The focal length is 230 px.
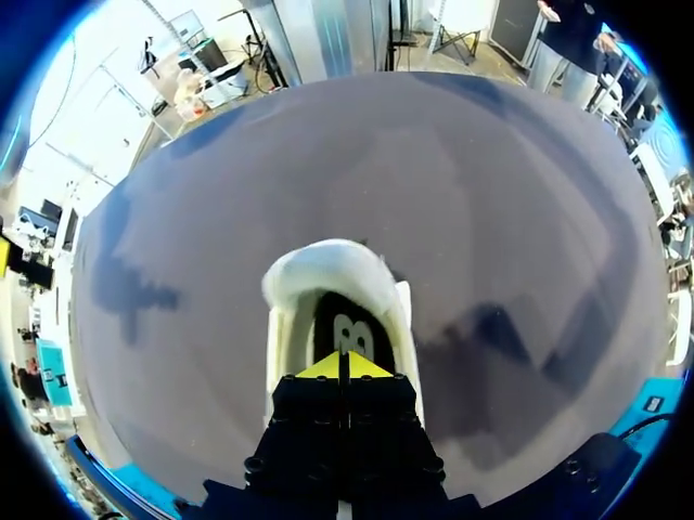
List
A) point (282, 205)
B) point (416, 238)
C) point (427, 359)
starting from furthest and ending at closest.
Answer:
point (282, 205), point (416, 238), point (427, 359)

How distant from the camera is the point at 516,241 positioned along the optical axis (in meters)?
0.18

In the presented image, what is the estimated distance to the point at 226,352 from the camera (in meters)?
0.19

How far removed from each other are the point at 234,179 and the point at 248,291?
13.8 centimetres

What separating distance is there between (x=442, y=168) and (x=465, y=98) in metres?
0.16

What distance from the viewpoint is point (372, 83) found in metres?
0.25

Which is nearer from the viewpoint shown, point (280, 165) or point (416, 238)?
point (416, 238)

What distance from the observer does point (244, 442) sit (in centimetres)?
16.8

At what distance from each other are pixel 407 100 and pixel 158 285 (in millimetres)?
400

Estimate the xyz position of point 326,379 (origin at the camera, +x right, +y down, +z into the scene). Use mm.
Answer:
(-7, 45, 82)

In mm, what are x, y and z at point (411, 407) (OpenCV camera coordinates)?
(24, 52, 69)

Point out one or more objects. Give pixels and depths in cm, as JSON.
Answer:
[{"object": "black insole", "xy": [347, 325], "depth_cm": 11.2}]

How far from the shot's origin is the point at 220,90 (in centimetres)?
124.9

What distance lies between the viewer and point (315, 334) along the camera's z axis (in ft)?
0.38

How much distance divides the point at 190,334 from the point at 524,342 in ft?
1.12

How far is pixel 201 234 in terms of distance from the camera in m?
0.23

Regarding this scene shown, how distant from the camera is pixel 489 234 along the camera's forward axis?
18.6 centimetres

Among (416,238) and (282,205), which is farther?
(282,205)
